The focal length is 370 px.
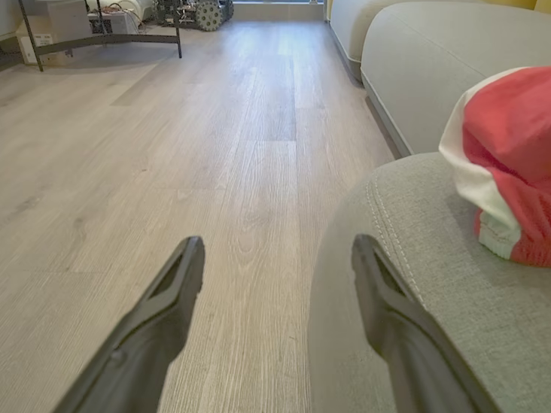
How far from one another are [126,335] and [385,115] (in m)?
1.138

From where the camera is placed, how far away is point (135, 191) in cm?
95.5

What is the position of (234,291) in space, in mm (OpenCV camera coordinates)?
(-73, 152, 679)

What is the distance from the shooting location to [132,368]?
0.255 ft

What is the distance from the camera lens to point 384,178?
34.7 cm

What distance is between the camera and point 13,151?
44.91 inches

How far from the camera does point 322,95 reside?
5.090 ft

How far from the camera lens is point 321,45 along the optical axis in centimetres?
235.6

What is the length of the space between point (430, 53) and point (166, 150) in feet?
2.519

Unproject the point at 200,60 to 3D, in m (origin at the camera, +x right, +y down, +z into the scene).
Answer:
(-0.419, -0.816, 2.068)

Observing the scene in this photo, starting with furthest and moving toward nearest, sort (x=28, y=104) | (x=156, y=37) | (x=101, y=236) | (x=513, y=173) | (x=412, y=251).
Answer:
(x=156, y=37) > (x=28, y=104) > (x=101, y=236) > (x=412, y=251) > (x=513, y=173)

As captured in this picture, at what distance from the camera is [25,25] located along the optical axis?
1735 mm

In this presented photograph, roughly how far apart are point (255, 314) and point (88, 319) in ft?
0.907

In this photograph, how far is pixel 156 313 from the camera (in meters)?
0.090

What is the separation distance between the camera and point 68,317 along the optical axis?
24.81 inches

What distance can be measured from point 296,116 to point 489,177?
47.91 inches

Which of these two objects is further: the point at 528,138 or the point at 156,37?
the point at 156,37

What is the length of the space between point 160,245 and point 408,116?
0.641 m

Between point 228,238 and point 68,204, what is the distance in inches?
16.47

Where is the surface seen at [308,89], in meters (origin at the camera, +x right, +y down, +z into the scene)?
(0.144, -0.508, 1.622)

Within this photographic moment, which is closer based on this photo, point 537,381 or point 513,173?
point 537,381

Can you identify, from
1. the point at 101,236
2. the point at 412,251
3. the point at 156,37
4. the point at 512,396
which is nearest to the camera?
the point at 512,396

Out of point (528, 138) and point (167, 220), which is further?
point (167, 220)
